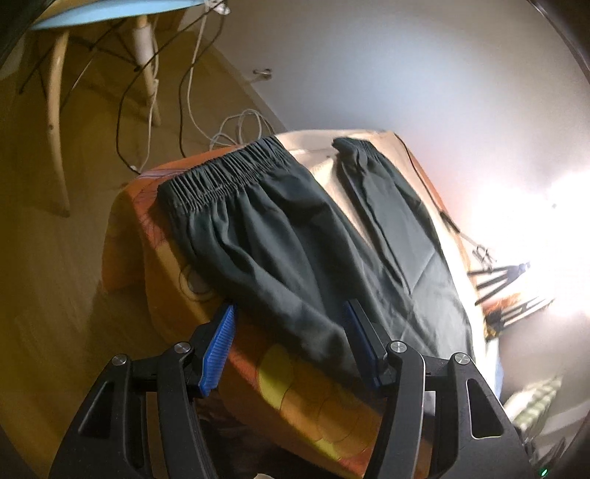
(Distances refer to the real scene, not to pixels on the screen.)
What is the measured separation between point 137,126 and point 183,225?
638mm

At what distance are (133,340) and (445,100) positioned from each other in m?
0.928

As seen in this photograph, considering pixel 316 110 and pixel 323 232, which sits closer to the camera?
pixel 323 232

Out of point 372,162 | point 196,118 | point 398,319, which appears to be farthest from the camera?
point 196,118

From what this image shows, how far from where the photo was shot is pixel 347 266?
148 mm

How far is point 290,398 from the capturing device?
4.47 inches

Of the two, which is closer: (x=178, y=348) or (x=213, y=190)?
(x=178, y=348)

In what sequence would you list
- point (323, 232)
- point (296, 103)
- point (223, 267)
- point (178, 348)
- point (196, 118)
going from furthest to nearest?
point (296, 103), point (196, 118), point (323, 232), point (223, 267), point (178, 348)

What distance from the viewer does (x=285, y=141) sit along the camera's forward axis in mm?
202

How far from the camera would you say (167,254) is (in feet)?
0.361

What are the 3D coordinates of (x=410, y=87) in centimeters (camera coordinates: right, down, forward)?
(32.1, -42.3, 46.0)

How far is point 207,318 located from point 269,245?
0.055m

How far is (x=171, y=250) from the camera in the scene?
11.1 centimetres

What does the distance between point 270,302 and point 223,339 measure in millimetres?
33

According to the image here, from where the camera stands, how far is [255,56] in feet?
2.300

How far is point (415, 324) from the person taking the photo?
0.195 meters

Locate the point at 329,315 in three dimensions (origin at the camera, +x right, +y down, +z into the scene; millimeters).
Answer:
(22, 48, 136)

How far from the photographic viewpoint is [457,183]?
49.7 centimetres

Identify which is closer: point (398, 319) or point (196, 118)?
point (398, 319)

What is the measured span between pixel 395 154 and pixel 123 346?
0.672m

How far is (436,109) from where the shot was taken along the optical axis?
0.447m

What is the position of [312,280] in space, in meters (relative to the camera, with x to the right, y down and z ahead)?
(0.011, 0.026, 0.141)

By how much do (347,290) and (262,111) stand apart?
0.867 metres
